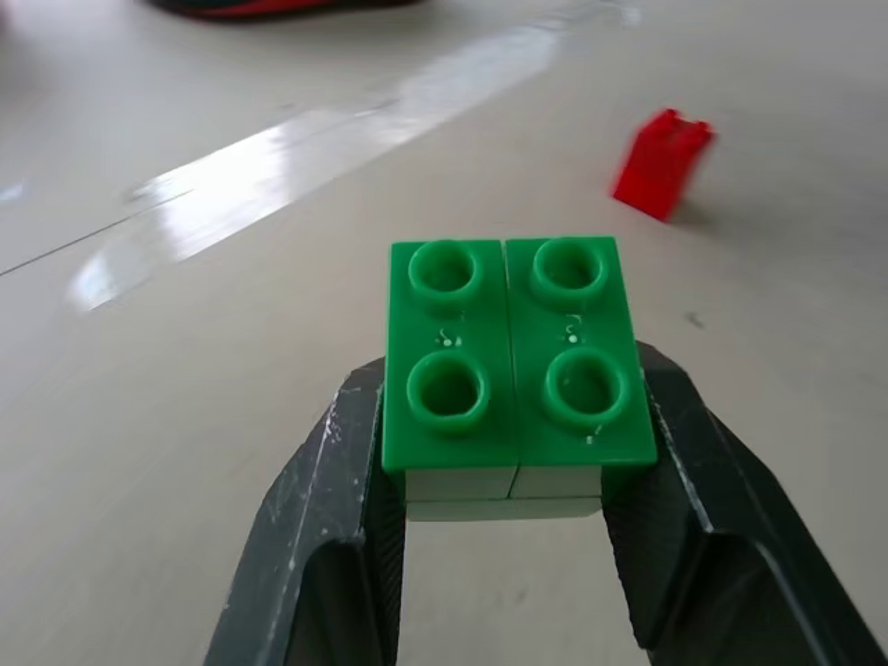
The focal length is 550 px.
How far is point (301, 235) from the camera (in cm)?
23.2
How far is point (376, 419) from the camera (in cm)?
7.4
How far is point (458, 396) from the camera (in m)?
0.072
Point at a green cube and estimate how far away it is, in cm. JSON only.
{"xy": [433, 423], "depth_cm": 6.5}
